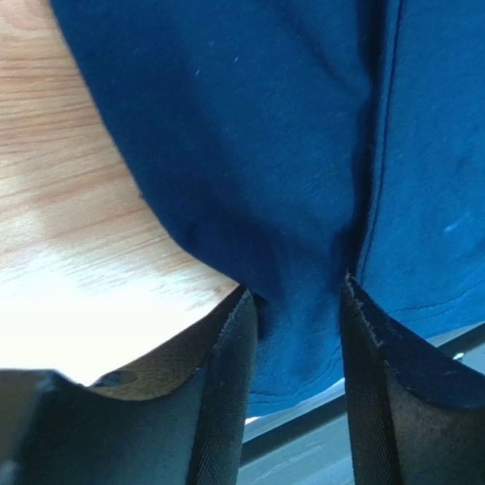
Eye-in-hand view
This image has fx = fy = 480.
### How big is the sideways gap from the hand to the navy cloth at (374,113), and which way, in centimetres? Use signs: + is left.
-2.1

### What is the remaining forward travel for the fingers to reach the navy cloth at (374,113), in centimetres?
2.4

